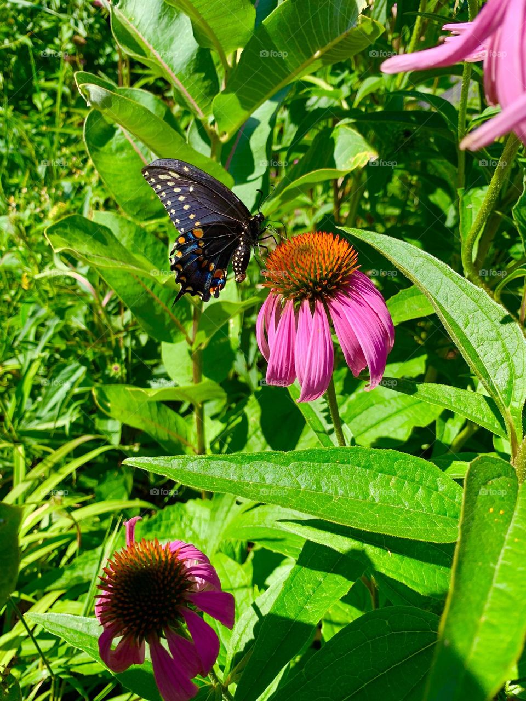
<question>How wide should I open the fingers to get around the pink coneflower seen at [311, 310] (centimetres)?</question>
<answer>Around 5.4 centimeters, I'd say.</answer>
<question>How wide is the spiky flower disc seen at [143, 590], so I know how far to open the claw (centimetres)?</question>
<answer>3.4 centimeters or so.</answer>
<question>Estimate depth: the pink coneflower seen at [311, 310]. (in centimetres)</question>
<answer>28.4 centimeters, roughly.</answer>
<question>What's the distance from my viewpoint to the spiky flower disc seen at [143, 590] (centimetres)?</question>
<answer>Estimated at 27.0 centimeters.</answer>
